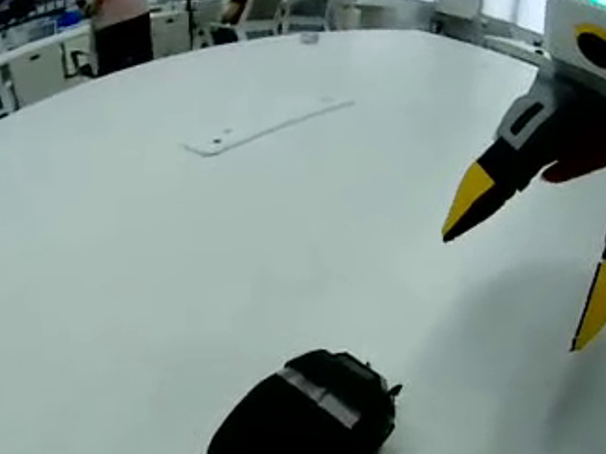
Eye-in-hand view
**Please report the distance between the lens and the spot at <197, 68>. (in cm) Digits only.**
83.3

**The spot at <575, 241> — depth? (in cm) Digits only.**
36.3

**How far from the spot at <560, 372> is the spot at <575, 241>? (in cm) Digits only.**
19.9

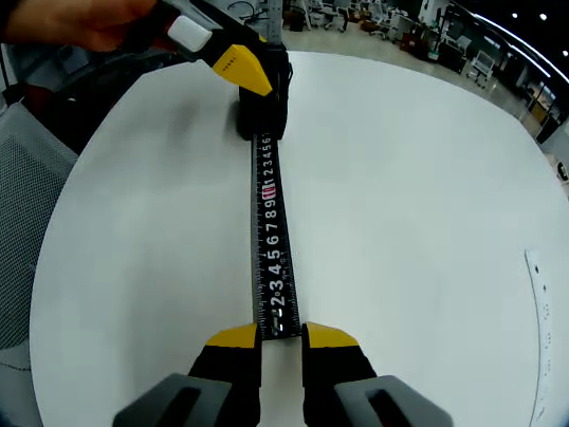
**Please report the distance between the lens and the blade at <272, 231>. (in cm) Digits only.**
14.5

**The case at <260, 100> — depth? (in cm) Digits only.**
17.5

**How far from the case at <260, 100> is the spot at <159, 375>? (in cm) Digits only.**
22.6

